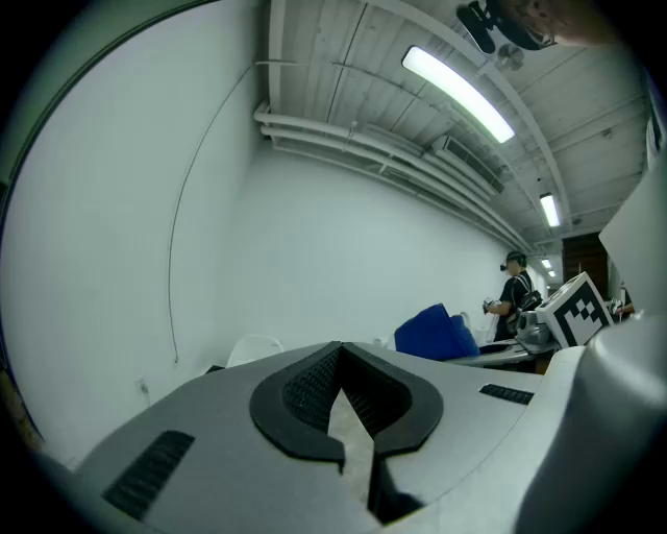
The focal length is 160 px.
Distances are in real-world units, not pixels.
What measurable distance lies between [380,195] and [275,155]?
1459 millimetres

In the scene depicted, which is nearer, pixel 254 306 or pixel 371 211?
pixel 254 306

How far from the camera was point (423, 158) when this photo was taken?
154.5 centimetres

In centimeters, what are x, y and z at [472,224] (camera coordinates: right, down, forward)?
(265.6, -82.0, 245.7)

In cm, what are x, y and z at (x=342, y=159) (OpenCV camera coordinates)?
(7.5, -142.5, 184.2)

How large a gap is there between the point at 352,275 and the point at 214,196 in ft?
5.056

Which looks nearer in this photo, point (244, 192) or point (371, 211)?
point (244, 192)

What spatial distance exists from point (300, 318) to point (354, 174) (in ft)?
6.244

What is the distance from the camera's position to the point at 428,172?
1646 millimetres

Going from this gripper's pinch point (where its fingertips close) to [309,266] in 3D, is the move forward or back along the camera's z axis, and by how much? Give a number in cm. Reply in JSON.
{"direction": "forward", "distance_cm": 152.7}

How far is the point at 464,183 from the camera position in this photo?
1712 millimetres

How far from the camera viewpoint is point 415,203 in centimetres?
210.7

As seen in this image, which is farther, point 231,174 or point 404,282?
point 404,282

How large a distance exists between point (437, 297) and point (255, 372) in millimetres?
2464

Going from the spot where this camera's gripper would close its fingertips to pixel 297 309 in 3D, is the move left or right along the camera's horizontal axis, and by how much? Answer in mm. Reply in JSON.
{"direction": "left", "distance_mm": 409}

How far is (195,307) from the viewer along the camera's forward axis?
3.315ft

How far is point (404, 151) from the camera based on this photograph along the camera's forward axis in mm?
1493

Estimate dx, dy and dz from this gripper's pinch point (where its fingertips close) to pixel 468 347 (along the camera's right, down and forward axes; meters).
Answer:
(0.149, 0.043, 0.032)

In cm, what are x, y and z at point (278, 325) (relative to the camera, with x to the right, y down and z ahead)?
(-58.7, 60.3, 148.7)

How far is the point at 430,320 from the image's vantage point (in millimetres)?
178

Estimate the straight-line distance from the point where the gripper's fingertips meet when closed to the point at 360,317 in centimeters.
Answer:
170.3

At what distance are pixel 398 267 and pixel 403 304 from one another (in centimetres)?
46.5

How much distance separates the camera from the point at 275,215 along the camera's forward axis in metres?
1.597

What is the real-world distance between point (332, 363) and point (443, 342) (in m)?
0.149

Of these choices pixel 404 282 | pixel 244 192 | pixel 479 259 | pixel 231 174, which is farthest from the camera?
pixel 479 259

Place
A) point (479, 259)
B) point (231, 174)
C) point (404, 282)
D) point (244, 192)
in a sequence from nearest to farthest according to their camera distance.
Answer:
point (231, 174), point (244, 192), point (404, 282), point (479, 259)

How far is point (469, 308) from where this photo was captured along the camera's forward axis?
85.13 inches
